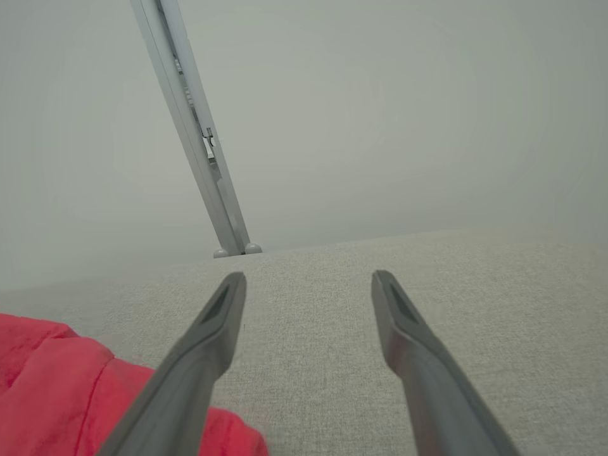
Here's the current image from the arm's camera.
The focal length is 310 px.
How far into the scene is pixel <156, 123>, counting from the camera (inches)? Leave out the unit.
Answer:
24.4
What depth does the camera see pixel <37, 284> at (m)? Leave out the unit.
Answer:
0.831
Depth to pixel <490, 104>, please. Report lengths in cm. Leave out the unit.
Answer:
55.7
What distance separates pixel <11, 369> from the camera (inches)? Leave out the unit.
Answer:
7.9
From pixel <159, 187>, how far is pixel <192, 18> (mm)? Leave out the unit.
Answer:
319
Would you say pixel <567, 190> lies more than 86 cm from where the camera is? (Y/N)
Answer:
N.
